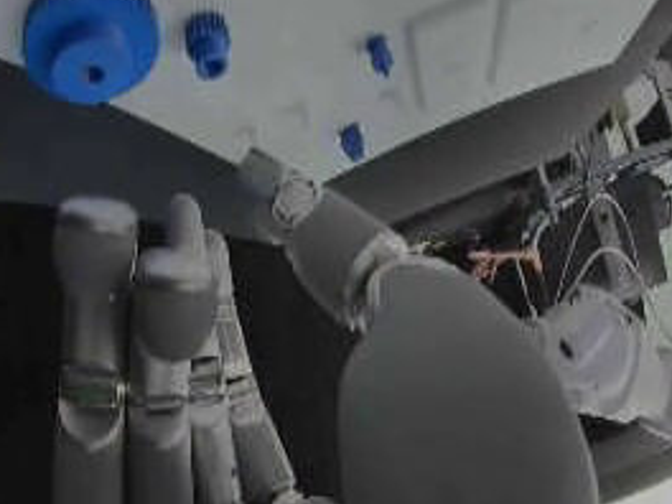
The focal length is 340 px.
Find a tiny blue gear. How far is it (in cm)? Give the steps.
Position in the image: (207, 42)
Edge pixels: (207, 11), (207, 80)
Apparent span = 80 - 11 = 69 px
Real span ≈ 2.7 cm
Depth = focal length * real span / apparent span = 340 * 2.7 / 69 = 13.3 cm
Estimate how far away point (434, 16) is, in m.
0.168
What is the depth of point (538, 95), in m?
0.305
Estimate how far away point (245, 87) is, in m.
0.197
